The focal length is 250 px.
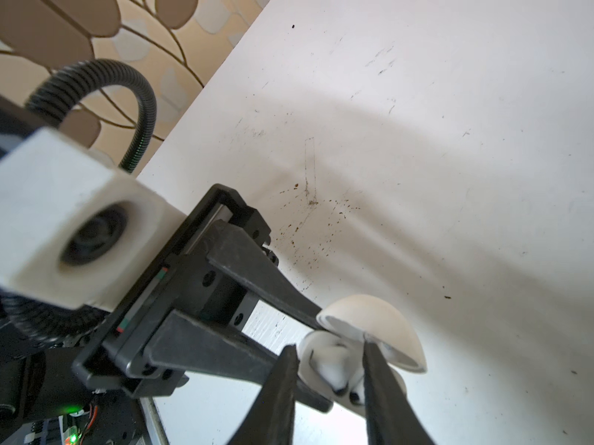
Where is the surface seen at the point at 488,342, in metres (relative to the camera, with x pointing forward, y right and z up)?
(0.159, 0.133, -0.078)

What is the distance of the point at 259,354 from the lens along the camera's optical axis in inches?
4.42

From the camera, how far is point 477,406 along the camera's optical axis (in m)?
0.15

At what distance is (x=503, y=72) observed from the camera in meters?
0.21

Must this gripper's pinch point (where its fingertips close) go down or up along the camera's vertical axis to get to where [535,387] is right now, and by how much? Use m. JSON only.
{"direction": "down", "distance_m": 0.050}

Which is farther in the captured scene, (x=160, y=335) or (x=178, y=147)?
(x=178, y=147)

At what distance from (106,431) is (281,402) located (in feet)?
1.11

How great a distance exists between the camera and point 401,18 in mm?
293

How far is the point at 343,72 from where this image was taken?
12.25 inches

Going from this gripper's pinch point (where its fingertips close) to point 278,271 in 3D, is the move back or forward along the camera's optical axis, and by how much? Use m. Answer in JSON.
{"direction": "forward", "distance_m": 0.030}

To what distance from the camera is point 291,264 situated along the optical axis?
10.27 inches

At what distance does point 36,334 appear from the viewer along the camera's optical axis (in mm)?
116

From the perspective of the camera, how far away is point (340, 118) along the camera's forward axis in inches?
11.43

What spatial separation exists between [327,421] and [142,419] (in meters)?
0.21

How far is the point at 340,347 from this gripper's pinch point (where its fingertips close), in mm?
10

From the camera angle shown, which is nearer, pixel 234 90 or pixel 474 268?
pixel 474 268

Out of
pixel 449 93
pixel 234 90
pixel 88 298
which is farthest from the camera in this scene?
pixel 234 90

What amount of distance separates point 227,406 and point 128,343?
173mm

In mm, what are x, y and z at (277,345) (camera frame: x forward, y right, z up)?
(240, -16, -107)

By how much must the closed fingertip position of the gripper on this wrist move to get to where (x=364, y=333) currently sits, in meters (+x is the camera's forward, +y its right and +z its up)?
(0.002, 0.016, 0.007)

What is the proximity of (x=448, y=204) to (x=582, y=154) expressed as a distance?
0.10m

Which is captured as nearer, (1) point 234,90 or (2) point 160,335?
(2) point 160,335

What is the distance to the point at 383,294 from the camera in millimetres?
205

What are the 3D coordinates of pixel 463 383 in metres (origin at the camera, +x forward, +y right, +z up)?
(0.161, 0.114, -0.103)

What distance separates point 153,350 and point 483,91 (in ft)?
1.00

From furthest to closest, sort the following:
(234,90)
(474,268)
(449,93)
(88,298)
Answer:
(234,90), (449,93), (474,268), (88,298)

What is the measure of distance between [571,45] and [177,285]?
347 millimetres
